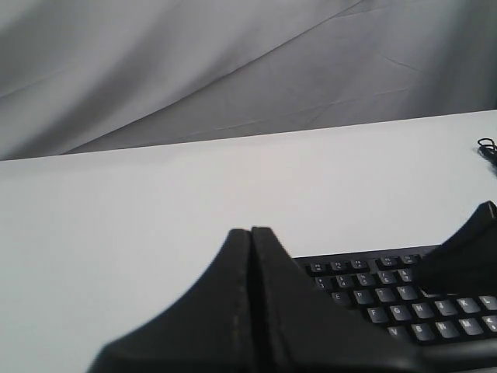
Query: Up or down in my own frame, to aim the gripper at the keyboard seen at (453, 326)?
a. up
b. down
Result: b
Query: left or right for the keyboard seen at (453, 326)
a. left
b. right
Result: b
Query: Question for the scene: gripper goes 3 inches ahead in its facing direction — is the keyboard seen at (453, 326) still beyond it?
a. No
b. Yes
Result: b
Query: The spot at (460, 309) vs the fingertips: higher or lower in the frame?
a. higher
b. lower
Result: b
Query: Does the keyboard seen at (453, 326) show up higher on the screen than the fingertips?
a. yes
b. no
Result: b
